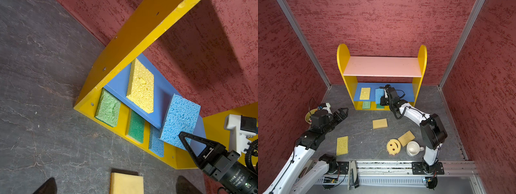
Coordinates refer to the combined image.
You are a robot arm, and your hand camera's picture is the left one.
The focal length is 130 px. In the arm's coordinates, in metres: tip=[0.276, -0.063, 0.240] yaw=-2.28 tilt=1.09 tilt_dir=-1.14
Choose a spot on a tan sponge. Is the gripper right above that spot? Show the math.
Tan sponge: at (126, 189)
Spot straight below the gripper: (42, 183)
Offset right in the picture: about 0.210 m
Offset up in the picture: about -0.017 m
Picture right, in the arm's axes = (cos(yaw), sin(yaw)) = (cos(-2.28), sin(-2.28)) = (-0.651, -0.759)
Picture up, in the arm's axes = (-sin(yaw), cos(yaw)) = (0.759, -0.651)
Move = offset right * picture right + offset up * picture up = 0.210 * (-0.651, -0.759) + (-0.017) * (0.759, -0.651) = (-0.150, -0.148) m
Goal = tip + move = (0.276, -0.063) + (-0.150, -0.148) = (0.126, -0.211) m
Length of the move = sqrt((-0.150)^2 + (-0.148)^2) = 0.211 m
Lined up (within 0.02 m)? 0.211 >= 0.02, so no
